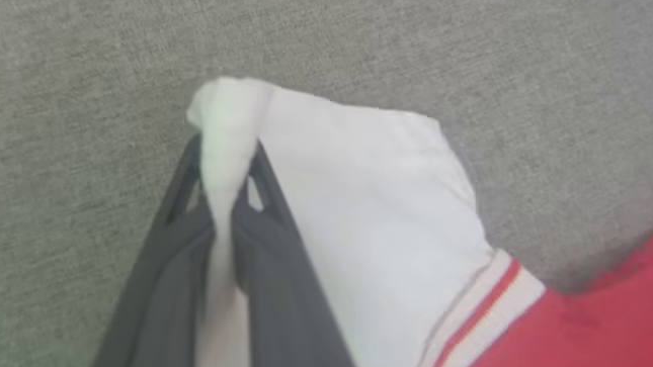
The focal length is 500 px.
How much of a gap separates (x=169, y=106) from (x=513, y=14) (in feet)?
0.44

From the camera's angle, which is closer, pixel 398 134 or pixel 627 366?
pixel 398 134

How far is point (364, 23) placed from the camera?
0.17m

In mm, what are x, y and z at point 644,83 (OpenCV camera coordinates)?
(126, -41, 214)

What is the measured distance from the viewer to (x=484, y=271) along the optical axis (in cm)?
16.8

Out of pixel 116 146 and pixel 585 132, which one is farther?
pixel 585 132

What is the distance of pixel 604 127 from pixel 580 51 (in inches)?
1.22

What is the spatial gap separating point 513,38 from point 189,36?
0.12m

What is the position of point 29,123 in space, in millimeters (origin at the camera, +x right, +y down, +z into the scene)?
(-88, -17, 135)

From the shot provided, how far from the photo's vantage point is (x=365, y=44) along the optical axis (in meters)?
0.17

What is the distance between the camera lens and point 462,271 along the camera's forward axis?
166mm

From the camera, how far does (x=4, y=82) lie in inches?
5.26

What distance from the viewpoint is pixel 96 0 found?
0.473 feet

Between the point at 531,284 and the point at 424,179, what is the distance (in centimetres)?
4.6

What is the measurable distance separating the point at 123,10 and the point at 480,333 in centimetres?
14.9

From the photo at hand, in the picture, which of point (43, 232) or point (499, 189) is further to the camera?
point (499, 189)

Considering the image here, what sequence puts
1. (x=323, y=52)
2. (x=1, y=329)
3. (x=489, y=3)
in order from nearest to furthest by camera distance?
(x=1, y=329) → (x=323, y=52) → (x=489, y=3)

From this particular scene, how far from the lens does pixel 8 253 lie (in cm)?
13.2

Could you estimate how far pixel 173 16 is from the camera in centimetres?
15.1

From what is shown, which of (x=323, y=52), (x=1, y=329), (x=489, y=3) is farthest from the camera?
(x=489, y=3)

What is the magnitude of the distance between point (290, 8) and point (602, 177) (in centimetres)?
13.2

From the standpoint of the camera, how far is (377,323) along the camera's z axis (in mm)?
153

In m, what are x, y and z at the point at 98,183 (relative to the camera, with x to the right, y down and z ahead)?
(-0.067, 0.000, 0.141)
